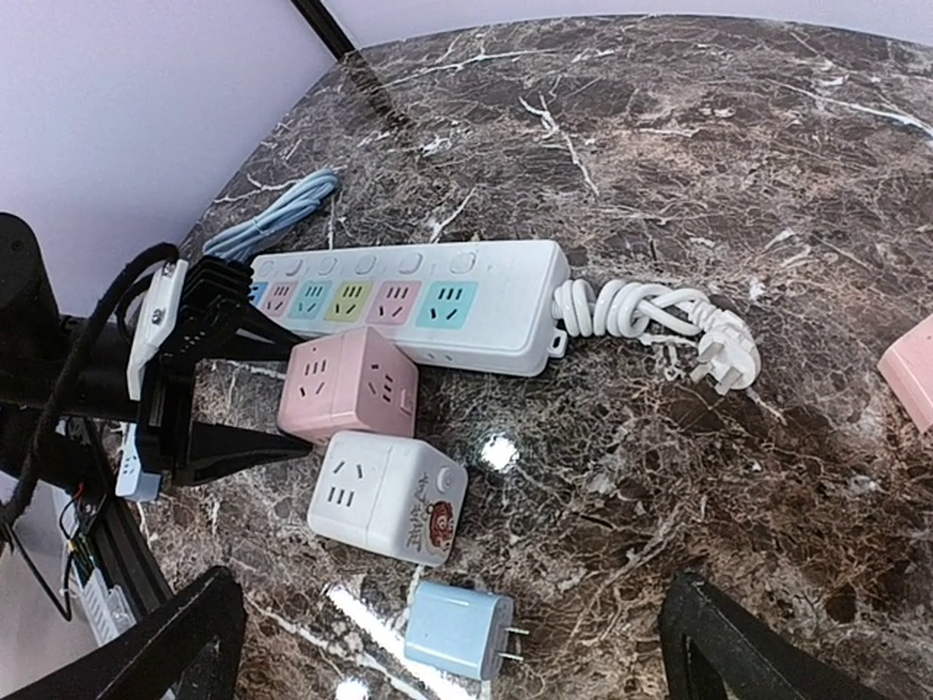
How far ahead, along the approach direction, is the white plug near <389, 495> from the gripper fingers?
A) 19.5 cm
B) 5.9 cm
C) 10.7 cm
D) 3.2 cm
C) 10.7 cm

Left/right offset of the white plug near <389, 495> with respect to the end effector?
A) right: 2.9 cm
B) left: 2.9 cm
B) left: 2.9 cm

What is the forward (approach-axis) distance from the jaw tips to the white power strip near <461, 305>?
A) 21.3 cm
B) 44.2 cm
A) 21.3 cm

teleop check: sideways distance from claw to the pink cube socket near <352, 379>?
A) right: 5.5 cm
B) left: 5.5 cm
B) left: 5.5 cm

Advance the TCP 40 cm along its approach direction: would it remain short of the pink cube socket near <352, 379>?
A) Yes
B) No
B) No

